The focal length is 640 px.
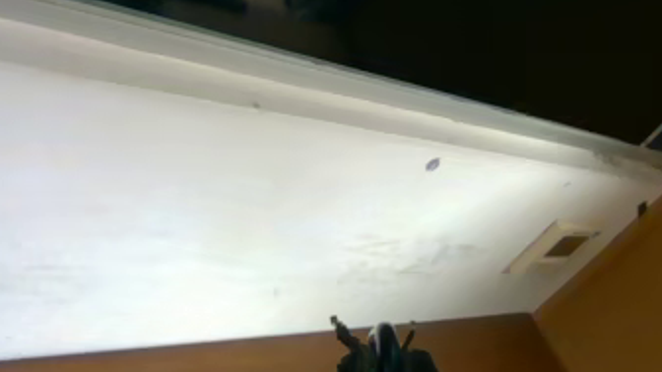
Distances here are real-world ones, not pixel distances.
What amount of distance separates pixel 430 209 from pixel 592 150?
0.30 m

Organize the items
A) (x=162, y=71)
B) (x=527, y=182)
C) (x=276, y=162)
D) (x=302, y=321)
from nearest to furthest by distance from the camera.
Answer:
(x=162, y=71) → (x=276, y=162) → (x=527, y=182) → (x=302, y=321)

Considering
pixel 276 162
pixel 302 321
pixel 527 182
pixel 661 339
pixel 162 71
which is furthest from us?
pixel 661 339

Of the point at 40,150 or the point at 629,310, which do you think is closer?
the point at 40,150

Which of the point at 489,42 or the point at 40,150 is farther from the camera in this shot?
the point at 489,42

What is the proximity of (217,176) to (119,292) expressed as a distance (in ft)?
0.58

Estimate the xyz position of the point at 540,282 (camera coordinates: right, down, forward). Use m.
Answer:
(0.377, 0.173, 1.123)

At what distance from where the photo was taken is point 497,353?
110.1 centimetres

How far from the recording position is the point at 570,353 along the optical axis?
46.67 inches

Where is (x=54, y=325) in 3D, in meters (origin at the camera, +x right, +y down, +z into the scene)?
(-0.269, 0.136, 0.665)

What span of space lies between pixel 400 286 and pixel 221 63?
0.50m

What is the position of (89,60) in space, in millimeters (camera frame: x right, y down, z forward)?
(-164, -87, 453)

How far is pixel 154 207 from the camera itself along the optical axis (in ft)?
1.92

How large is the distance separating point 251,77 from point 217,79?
30 mm

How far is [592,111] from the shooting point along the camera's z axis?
0.85 m

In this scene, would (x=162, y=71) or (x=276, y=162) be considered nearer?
(x=162, y=71)

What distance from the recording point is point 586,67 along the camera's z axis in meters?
0.76

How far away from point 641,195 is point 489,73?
0.49 m

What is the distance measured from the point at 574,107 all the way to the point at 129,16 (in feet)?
1.93

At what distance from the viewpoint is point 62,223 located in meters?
0.56

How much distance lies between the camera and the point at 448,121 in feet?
2.23

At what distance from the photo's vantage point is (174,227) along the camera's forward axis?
2.018ft

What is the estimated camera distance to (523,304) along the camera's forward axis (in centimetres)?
118.7
